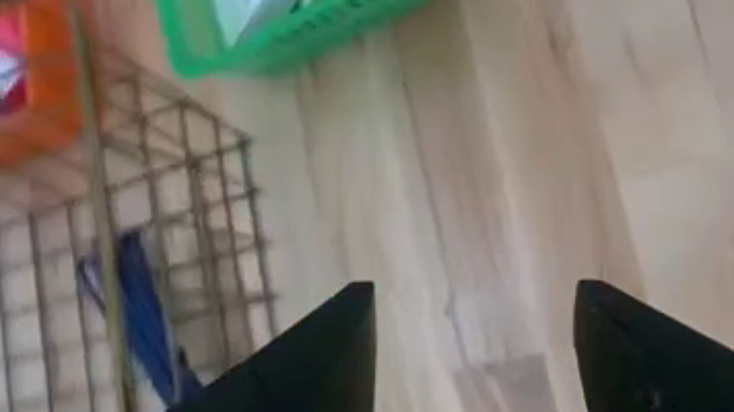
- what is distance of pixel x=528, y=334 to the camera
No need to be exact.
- 263 mm
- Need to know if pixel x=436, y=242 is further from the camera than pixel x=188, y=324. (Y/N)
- N
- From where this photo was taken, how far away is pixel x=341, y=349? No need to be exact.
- 80 mm
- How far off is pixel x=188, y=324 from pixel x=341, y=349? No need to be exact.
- 268 mm
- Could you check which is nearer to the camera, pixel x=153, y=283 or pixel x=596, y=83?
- pixel x=596, y=83
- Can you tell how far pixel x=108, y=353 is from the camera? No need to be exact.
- 351 mm
